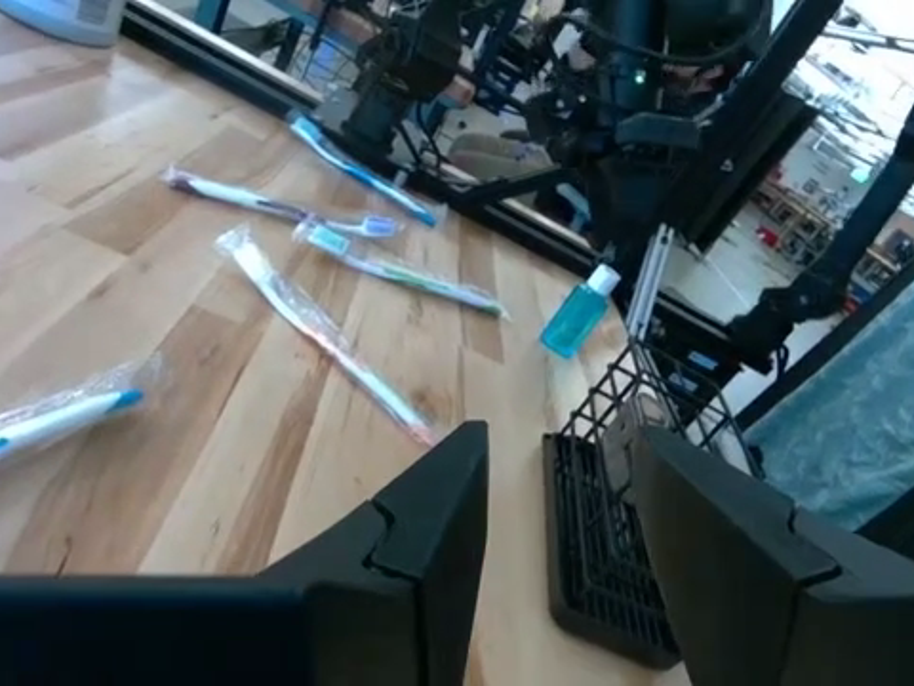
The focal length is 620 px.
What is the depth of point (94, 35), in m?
0.566
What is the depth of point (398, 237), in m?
0.587
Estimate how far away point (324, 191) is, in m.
0.582
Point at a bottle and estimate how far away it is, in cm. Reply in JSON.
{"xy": [579, 315], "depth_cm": 55.8}
